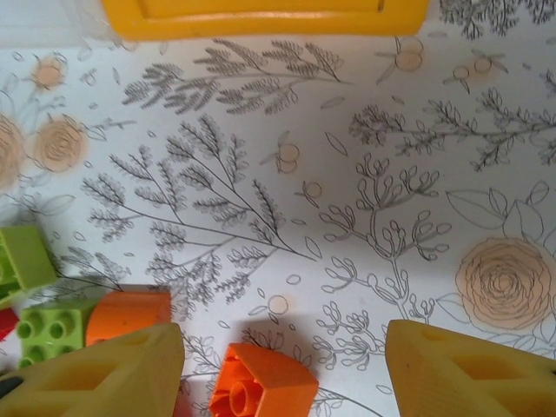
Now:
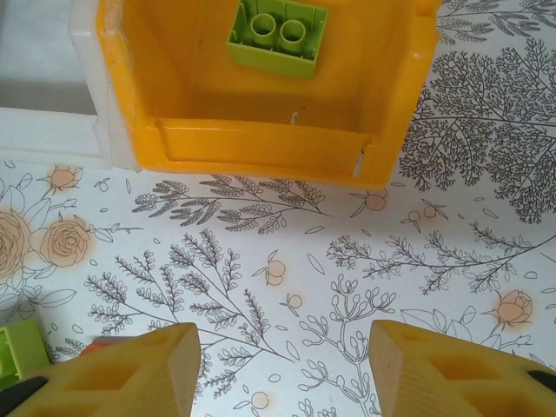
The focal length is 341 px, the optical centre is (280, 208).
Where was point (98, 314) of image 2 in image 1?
[98, 219]
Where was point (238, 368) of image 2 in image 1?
[251, 270]
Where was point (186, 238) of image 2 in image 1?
[183, 127]
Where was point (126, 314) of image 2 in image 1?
[126, 218]
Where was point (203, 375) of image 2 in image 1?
[213, 279]
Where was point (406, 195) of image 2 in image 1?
[449, 47]
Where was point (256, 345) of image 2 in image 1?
[270, 243]
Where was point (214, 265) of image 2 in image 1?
[216, 155]
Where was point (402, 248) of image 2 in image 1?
[446, 115]
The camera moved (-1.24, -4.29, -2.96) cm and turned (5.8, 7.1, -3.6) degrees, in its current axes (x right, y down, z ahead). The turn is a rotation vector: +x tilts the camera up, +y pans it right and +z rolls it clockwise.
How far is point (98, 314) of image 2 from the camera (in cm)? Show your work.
Match in image 1: (98, 219)
Lens distortion: small
Corrected for the turn = (98, 219) rotated by (-5.8, -7.1, 3.6) degrees = (36, 242)
Shift in y = 242 - 314 = -72 px
Pixels from centre = 242 - 208 = 34 px
Depth = (focal length × move down - pixels from centre × move ahead) / shift = (341 × (-4.29) - 34 × (-2.96)) / (-72) = (-1462.89 - (-100.64)) / (-72) = -1362.25 / (-72) = 18.9 cm
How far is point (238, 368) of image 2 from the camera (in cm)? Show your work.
Match in image 1: (251, 270)
Lens distortion: small
Corrected for the turn = (251, 270) rotated by (-5.8, -7.1, 3.6) degrees = (201, 305)
Shift in y = 305 - 368 = -63 px
Pixels from centre = 305 - 208 = 97 px
Depth = (focal length × move down - pixels from centre × move ahead) / shift = (341 × (-4.29) - 97 × (-2.96)) / (-63) = (-1462.89 - (-287.12)) / (-63) = -1175.77 / (-63) = 18.7 cm
